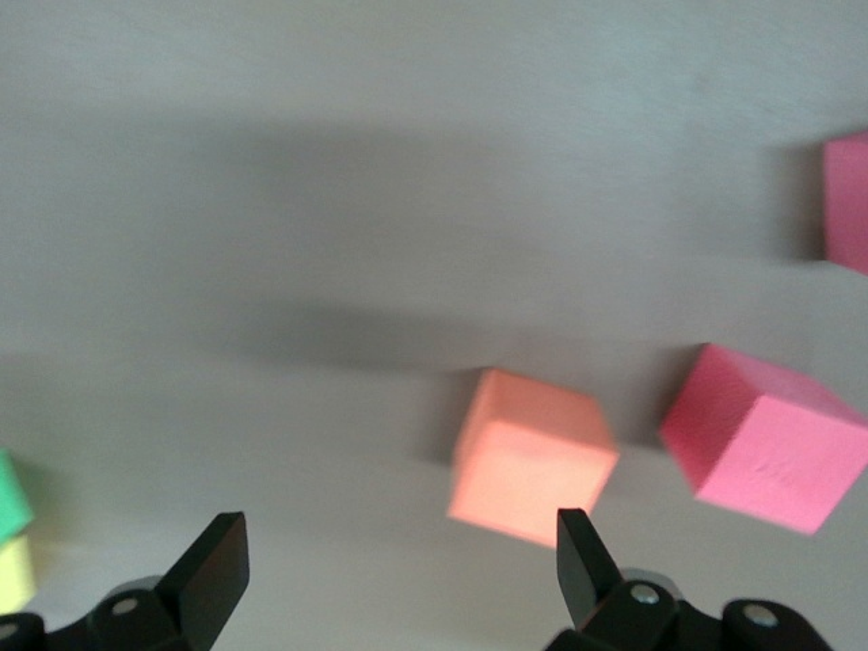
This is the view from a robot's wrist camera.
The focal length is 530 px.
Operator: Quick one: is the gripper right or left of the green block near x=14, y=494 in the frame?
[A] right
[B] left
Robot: A
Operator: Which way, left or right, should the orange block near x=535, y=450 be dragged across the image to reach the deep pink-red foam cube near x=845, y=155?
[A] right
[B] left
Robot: A
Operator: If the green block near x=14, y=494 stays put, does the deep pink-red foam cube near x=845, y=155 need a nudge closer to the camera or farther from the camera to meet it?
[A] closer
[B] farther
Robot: B
